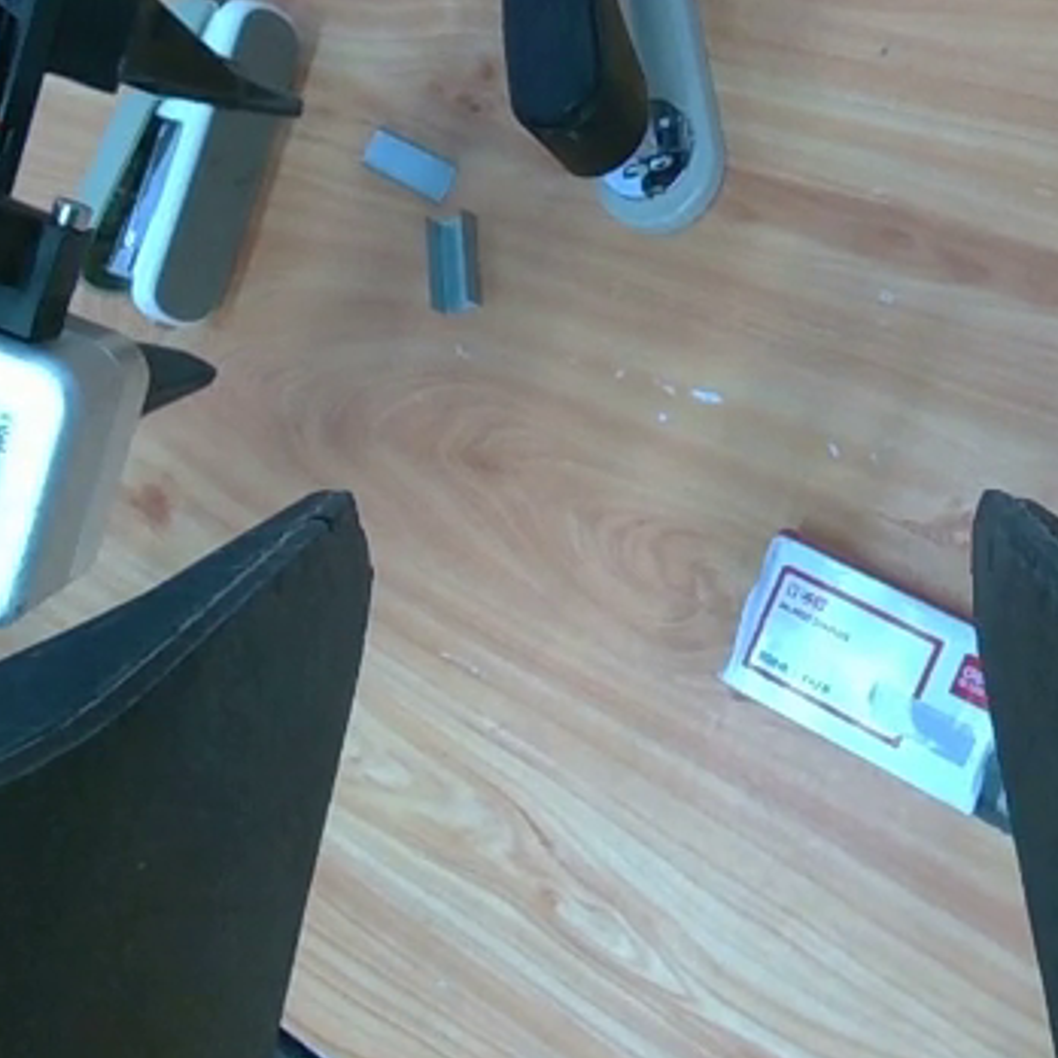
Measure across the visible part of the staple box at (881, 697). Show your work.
Actual span ≈ 3.9 cm
Opposite edges: (854, 756), (927, 602)
Span in the image = √((927 - 854)² + (756 - 602)²) = 170 px
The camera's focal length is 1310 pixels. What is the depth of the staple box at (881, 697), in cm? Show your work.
Depth = focal length × actual span / span in the image = 1310 × 3.9 / 170 = 30.1 cm
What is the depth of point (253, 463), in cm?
40.8
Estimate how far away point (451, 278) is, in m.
0.384
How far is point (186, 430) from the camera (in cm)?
42.3
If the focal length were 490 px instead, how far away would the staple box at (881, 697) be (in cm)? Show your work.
Depth = focal length × actual span / span in the image = 490 × 3.9 / 170 = 11.2 cm
